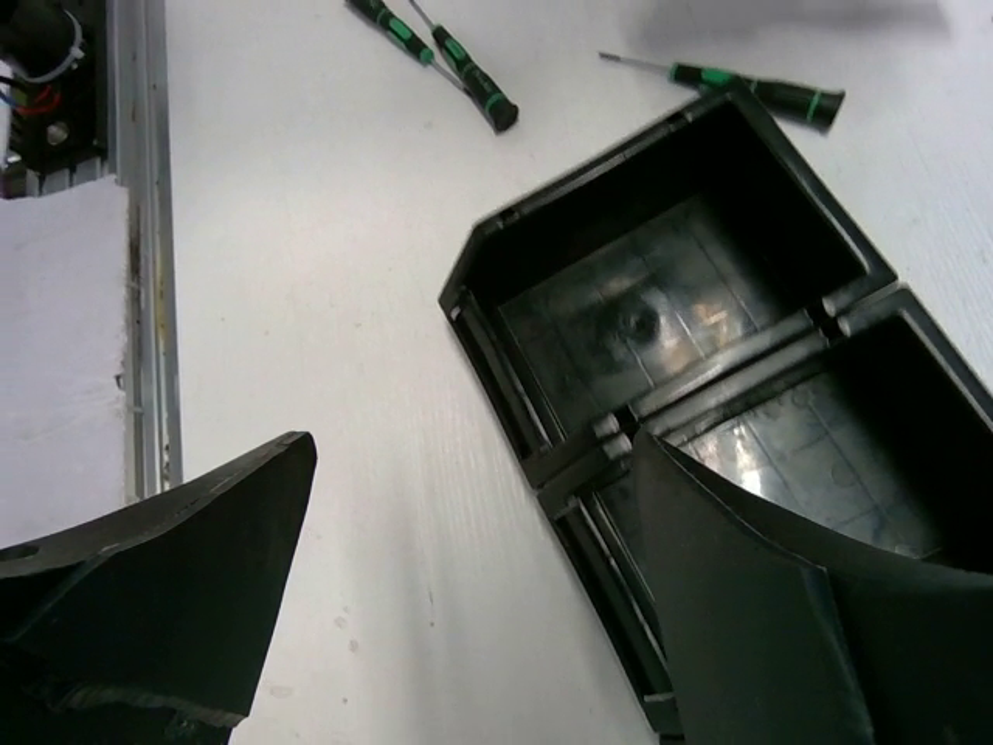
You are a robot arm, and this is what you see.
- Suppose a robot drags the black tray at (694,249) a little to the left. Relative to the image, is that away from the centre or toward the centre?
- Toward the centre.
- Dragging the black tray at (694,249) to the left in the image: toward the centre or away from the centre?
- Toward the centre.
